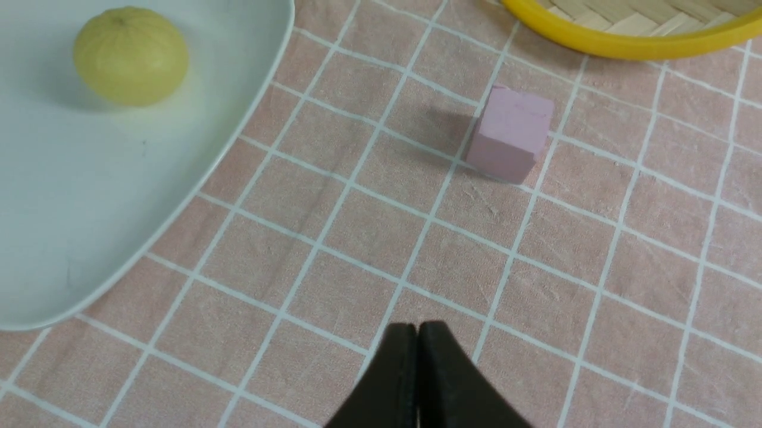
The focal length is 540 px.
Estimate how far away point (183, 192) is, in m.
0.275
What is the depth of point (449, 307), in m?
0.275
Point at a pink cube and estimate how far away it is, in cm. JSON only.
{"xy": [509, 137], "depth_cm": 27.6}
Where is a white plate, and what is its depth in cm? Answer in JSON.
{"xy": [107, 167], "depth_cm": 28.7}
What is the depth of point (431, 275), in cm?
28.1
